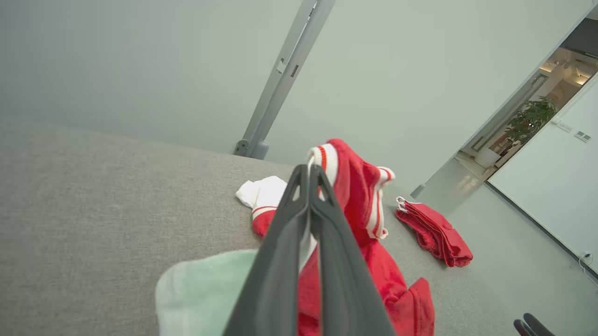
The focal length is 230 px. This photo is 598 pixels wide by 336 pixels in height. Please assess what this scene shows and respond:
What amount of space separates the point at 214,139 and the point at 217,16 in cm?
32.0

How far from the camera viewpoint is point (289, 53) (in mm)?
591

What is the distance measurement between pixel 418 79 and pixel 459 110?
33.0 centimetres

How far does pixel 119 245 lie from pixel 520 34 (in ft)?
4.23

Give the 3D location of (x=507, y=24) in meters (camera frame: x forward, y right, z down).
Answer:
(0.742, 0.736, -0.506)

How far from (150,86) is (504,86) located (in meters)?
1.33

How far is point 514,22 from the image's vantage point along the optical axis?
29.29 inches

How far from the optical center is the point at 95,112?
510 millimetres

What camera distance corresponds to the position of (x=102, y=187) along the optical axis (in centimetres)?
23.3

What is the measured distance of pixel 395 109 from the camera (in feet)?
2.76

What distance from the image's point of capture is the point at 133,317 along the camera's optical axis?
0.548 feet

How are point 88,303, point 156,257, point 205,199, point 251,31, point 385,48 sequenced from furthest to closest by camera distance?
point 385,48 > point 251,31 > point 205,199 > point 156,257 > point 88,303

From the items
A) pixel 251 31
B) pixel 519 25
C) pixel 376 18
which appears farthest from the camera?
pixel 519 25

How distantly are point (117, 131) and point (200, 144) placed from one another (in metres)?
0.20

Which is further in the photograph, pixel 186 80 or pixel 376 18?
pixel 376 18

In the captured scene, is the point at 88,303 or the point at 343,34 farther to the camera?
the point at 343,34

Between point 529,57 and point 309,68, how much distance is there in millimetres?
976

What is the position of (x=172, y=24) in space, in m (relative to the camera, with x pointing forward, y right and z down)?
(0.457, -0.266, -0.303)

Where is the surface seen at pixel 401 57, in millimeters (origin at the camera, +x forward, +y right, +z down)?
(708, 329, -354)

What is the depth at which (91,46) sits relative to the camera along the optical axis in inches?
16.91

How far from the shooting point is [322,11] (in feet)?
1.80

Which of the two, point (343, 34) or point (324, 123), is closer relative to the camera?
point (343, 34)

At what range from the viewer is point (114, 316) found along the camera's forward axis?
162 millimetres
